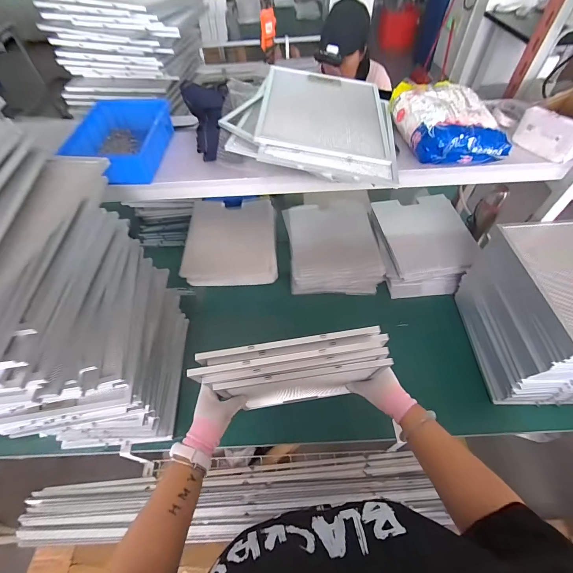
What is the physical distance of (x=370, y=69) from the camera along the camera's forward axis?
128.4cm

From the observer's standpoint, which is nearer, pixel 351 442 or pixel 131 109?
pixel 131 109

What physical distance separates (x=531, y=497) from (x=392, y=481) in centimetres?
93.7

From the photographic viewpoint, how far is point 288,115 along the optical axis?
0.65 metres

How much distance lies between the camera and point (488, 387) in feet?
2.70

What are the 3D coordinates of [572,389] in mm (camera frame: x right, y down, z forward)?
(669, 239, 717)

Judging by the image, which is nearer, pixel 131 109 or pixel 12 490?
pixel 131 109

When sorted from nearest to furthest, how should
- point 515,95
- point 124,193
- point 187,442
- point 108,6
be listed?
point 187,442
point 124,193
point 108,6
point 515,95

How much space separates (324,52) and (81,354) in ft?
3.90

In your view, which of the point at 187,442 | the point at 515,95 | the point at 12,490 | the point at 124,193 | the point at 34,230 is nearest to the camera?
the point at 34,230

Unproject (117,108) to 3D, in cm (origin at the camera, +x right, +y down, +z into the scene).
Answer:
(-41.4, -43.5, 74.9)

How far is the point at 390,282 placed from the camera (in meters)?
1.00

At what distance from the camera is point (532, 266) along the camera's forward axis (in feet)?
2.97

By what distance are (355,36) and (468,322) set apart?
3.391 ft

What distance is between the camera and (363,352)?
451 millimetres

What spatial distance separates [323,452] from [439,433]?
0.49 meters

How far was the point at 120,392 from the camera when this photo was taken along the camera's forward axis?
538mm

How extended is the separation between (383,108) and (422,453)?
747 mm

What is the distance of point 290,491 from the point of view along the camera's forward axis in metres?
0.85

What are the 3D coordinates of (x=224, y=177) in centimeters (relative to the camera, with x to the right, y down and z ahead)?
(-15.2, -26.5, 74.6)

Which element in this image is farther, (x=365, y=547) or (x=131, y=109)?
(x=131, y=109)

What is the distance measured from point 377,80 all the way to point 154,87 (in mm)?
943

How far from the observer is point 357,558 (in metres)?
0.27
